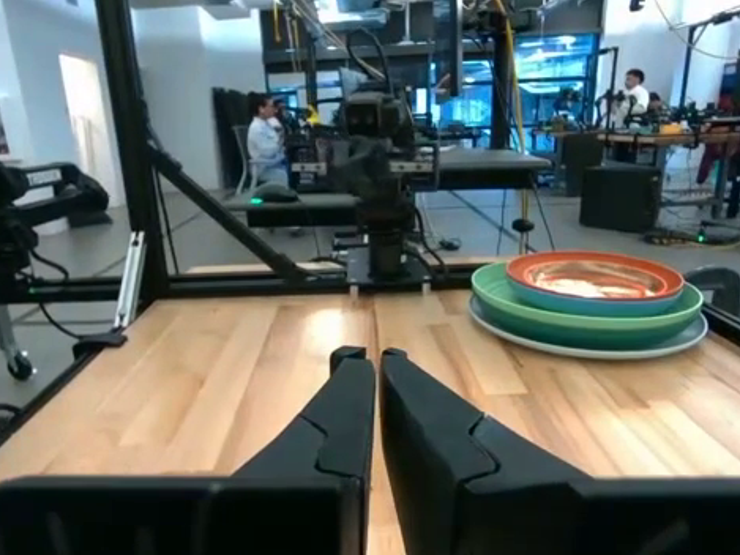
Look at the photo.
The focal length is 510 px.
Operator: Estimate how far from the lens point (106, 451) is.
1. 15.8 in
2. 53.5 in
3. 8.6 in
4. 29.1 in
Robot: 1. 15.8 in
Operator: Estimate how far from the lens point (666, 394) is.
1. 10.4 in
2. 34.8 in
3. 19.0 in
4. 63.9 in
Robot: 3. 19.0 in
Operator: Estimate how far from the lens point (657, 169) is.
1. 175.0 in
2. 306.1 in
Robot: 1. 175.0 in
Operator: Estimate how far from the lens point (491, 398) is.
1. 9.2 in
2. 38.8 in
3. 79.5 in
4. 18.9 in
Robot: 4. 18.9 in
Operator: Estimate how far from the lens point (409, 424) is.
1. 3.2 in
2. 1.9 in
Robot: 1. 3.2 in
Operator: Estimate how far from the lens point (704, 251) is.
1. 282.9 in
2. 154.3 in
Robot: 2. 154.3 in
